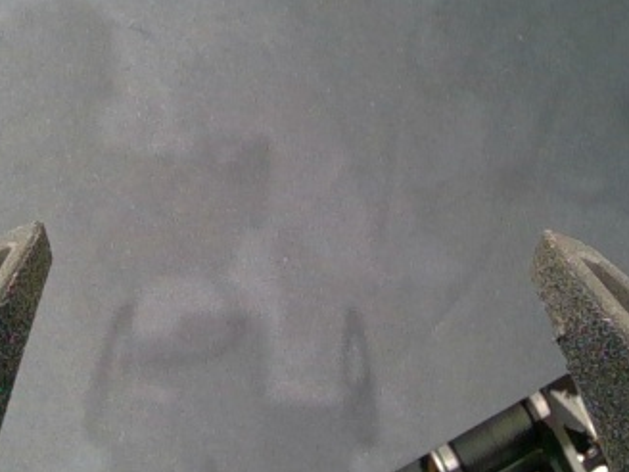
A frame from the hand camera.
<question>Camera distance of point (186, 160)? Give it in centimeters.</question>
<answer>29.2 centimeters</answer>
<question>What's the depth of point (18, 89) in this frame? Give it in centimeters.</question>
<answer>27.8 centimeters</answer>
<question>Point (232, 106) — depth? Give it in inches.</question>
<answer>11.8 inches</answer>
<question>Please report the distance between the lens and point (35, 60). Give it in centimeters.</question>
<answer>28.1 centimeters</answer>
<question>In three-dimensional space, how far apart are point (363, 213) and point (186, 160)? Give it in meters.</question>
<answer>0.089 meters</answer>
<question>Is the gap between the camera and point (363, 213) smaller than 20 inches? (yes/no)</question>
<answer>yes</answer>
